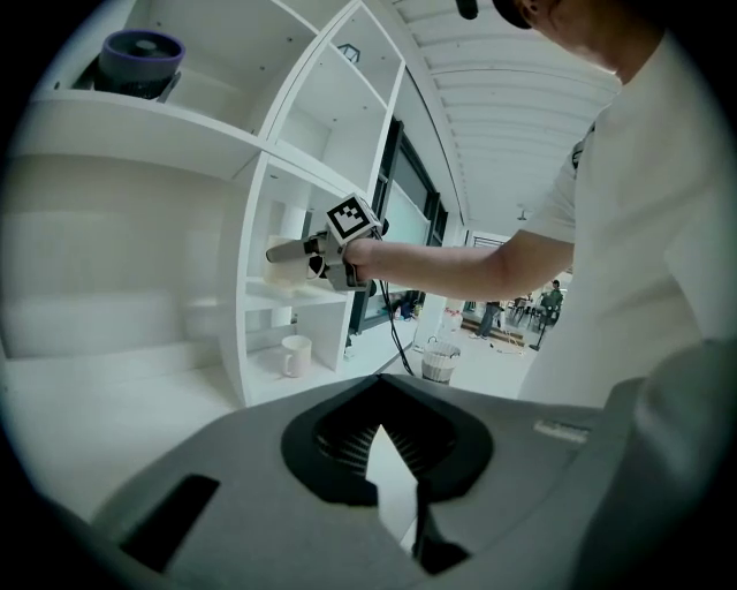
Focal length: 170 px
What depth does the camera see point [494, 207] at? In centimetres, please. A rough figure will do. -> Roughly 302 cm.
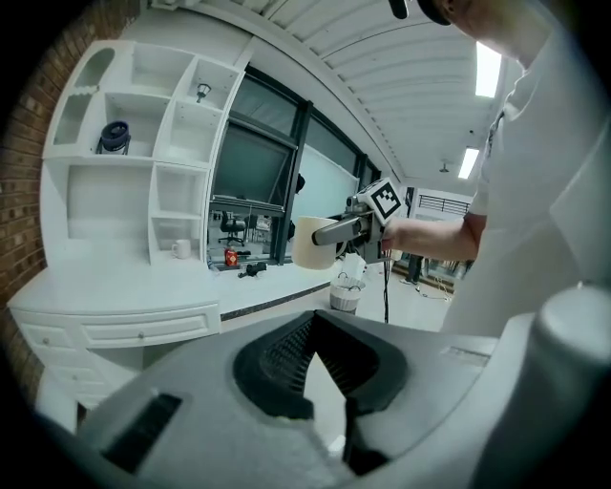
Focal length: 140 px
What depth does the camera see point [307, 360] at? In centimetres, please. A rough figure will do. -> Roughly 9 cm.
